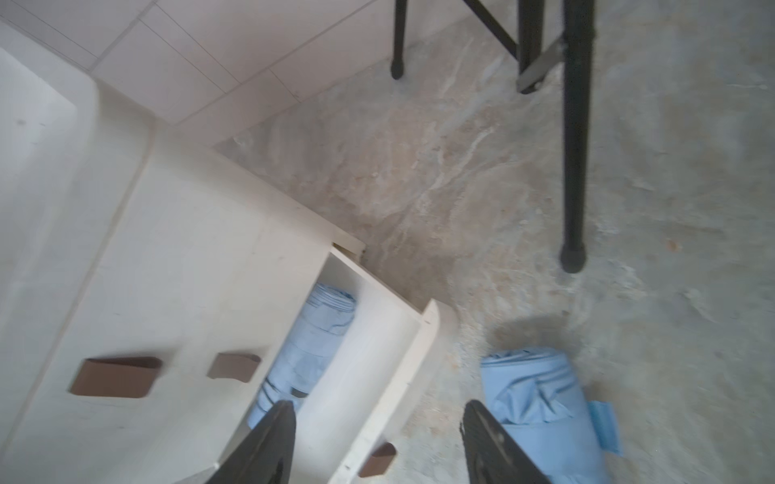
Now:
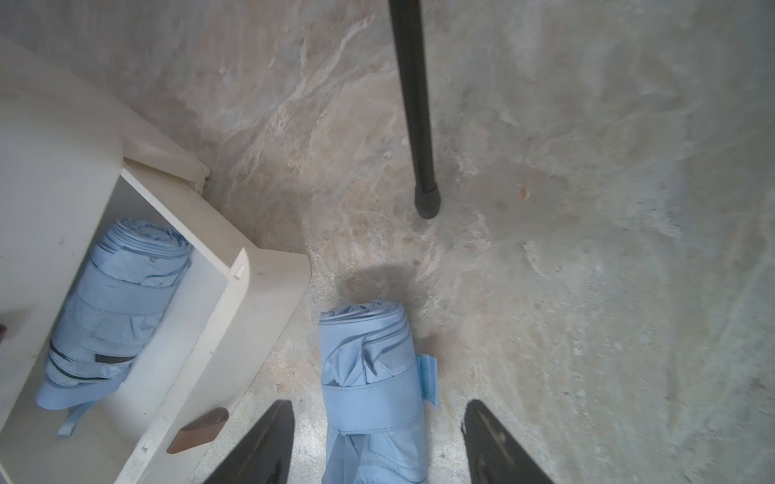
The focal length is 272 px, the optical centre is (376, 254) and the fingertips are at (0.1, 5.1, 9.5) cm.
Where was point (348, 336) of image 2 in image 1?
[517, 377]
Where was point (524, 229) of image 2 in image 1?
[683, 278]
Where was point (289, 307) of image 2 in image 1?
[445, 353]
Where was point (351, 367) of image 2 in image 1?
[526, 405]
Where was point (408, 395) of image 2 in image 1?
[589, 438]
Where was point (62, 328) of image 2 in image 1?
[275, 365]
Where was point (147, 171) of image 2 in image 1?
[336, 248]
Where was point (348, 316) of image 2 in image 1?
[513, 358]
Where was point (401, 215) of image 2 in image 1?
[544, 272]
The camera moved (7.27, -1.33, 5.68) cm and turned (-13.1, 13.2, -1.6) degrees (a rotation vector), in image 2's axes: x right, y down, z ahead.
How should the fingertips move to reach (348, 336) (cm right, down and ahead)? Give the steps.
In image 1: (517, 377)
Lens distortion: small
Corrected for the turn = (517, 377) rotated by (13.1, -13.2, 1.6) degrees = (436, 304)
Disparity in x = 436 - 348 = 88 px
Pixels from centre = 436 - 376 = 60 px
Depth = (focal length · move right - pixels from centre · move ahead) / disparity = (272 · 7.27 - 60 · 5.68) / 88 = (1977.44 - 340.8) / 88 = 1636.64 / 88 = 18.6 cm
Right of the camera ≈ -1.9 cm
Down from the camera ≈ 5.2 cm
Offset = (right, down, depth) - fingertips = (-1.9, 5.2, 18.6) - (0.1, 5.1, 9.5) = (-2.0, 0.1, 9.1) cm
If I closed now, would that point be between the fingertips? no
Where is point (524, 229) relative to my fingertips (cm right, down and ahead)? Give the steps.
In image 1: (683, 278)
Lens distortion: small
Corrected for the turn = (683, 278) rotated by (13.1, -13.2, 1.6) degrees = (569, 223)
Disparity in x = 569 - 524 = 45 px
Pixels from centre = 569 - 376 = 193 px
Depth = (focal length · move right - pixels from centre · move ahead) / disparity = (272 · 7.27 - 193 · 5.68) / 45 = (1977.44 - 1096.24) / 45 = 881.2 / 45 = 19.6 cm
Right of the camera = (x - centre x) · depth / focal length = (524 - 376) · 19.6 / 272 = 10.7 cm
Down from the camera = (y - centre y) · depth / focal length = (229 - 254) · 19.6 / 272 = -1.8 cm
Offset = (right, down, depth) - fingertips = (10.7, -1.8, 19.6) - (0.1, 5.1, 9.5) = (10.6, -6.9, 10.1) cm
If I closed now, would that point be between the fingertips? no
